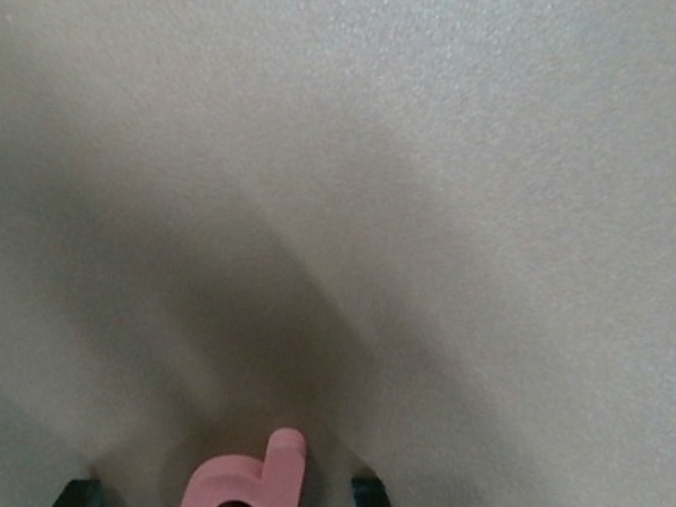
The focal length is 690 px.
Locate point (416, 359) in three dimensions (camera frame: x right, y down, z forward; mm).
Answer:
(16, 22, 149)

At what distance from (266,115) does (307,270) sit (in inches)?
1.28

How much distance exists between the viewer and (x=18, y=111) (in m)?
0.133

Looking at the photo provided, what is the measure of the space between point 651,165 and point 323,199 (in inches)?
2.56

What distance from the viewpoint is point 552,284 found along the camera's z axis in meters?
0.147

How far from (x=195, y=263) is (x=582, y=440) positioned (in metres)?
0.091

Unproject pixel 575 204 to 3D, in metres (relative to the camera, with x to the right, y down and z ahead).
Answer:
(0.047, -0.010, 0.143)

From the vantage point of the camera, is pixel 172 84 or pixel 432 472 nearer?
pixel 172 84

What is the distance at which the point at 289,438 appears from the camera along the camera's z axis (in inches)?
5.77

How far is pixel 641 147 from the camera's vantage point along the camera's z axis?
0.142 m

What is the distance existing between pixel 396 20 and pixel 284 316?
63mm

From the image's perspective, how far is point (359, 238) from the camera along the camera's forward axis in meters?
0.142

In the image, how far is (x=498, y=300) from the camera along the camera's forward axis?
0.147m

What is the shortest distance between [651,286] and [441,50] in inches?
2.55

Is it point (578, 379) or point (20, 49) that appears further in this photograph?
point (578, 379)

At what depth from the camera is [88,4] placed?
12.9 cm

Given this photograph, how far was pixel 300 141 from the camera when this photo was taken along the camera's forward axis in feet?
0.451

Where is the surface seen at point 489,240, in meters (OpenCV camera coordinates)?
(0.030, -0.003, 0.144)

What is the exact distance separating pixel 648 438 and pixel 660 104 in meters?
0.070

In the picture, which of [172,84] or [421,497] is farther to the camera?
[421,497]

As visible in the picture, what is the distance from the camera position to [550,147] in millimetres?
141
